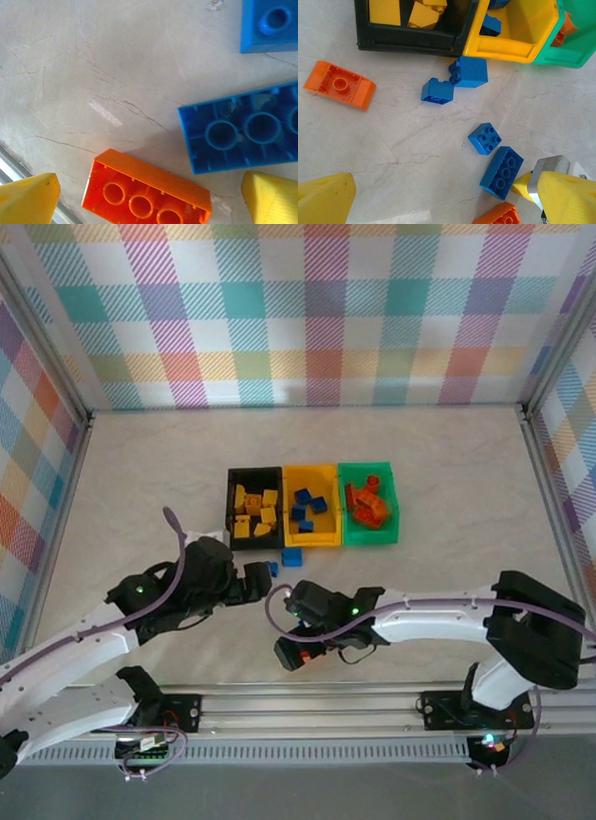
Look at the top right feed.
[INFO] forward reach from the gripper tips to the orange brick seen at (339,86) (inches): 4.3
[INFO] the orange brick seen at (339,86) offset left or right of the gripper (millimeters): left 106
